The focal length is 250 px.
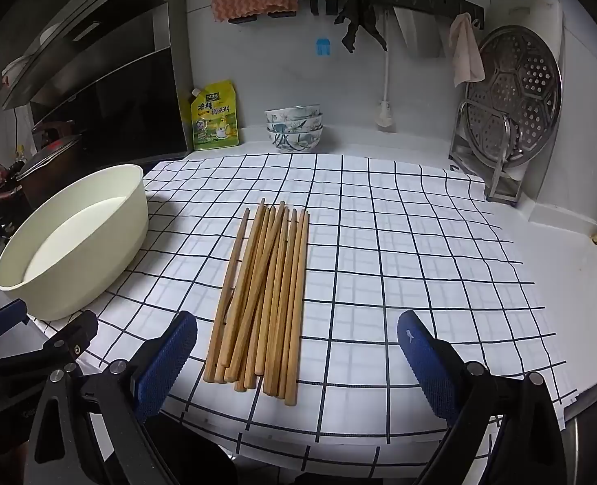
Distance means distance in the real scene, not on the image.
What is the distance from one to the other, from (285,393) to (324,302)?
0.295ft

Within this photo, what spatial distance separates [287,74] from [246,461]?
655mm

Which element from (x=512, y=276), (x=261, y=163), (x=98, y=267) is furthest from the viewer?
(x=261, y=163)

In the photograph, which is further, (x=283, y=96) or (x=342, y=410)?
(x=283, y=96)

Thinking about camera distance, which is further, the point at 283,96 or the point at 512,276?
the point at 283,96

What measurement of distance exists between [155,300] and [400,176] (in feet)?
1.330

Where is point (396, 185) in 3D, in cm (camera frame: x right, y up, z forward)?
(16.4, 9.6, 39.1)

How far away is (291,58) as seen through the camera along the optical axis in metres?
0.462

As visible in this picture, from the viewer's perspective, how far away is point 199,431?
0.129 meters

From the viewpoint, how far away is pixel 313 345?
0.613ft

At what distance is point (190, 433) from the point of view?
0.415 feet

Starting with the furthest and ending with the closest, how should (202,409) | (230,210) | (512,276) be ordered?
(230,210)
(512,276)
(202,409)

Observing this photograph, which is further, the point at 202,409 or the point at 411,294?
the point at 411,294

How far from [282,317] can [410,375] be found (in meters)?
0.117

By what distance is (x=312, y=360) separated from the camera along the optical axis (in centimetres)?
17.6

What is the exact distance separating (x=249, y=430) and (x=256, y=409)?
17 millimetres

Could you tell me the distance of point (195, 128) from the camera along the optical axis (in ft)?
1.851

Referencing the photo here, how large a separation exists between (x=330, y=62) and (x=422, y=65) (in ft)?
0.698

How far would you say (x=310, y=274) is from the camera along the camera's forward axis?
0.814 feet

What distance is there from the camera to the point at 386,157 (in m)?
0.508

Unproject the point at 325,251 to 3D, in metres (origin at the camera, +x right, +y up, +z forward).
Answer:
(0.029, -0.010, 0.273)

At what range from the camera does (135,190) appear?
9.61 inches

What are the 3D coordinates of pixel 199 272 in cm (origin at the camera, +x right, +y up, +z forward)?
(-10.5, -3.1, 25.1)
